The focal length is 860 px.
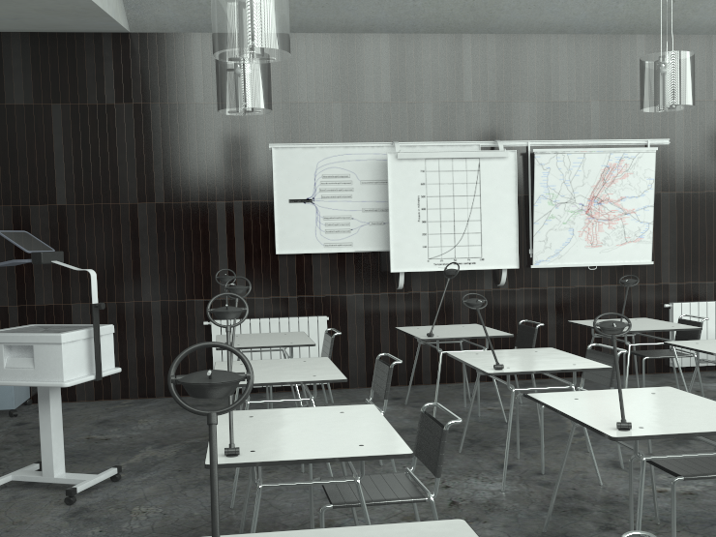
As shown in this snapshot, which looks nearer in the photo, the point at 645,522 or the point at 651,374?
the point at 645,522

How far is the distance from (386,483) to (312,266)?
4.55 meters

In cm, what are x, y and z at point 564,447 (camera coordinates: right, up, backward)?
(134, -116, -556)

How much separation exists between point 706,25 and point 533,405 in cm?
408

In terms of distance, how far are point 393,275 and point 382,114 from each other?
4.85 ft

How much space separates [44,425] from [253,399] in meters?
2.91

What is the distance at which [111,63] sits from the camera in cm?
755

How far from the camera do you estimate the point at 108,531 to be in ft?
13.5

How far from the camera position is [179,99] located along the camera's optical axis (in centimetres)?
764

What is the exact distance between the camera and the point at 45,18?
6416 mm

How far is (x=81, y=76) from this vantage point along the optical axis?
751 cm

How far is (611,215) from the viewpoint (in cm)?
813

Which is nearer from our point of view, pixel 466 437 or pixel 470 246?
pixel 466 437

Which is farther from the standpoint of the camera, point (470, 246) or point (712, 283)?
point (712, 283)

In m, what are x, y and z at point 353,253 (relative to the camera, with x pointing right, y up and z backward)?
(-0.04, 0.14, -7.89)

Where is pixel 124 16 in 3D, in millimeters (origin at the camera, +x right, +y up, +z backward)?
(-1953, 2101, -7178)

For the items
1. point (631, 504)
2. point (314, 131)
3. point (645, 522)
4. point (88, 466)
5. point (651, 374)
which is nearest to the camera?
point (631, 504)

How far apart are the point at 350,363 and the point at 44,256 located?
3.77m

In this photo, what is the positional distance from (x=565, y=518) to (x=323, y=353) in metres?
2.80

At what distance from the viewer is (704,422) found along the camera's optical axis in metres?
3.26

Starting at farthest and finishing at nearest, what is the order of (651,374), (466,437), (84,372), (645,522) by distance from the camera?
(651,374) → (466,437) → (84,372) → (645,522)

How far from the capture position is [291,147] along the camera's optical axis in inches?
305

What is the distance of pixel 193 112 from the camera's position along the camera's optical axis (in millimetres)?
7655
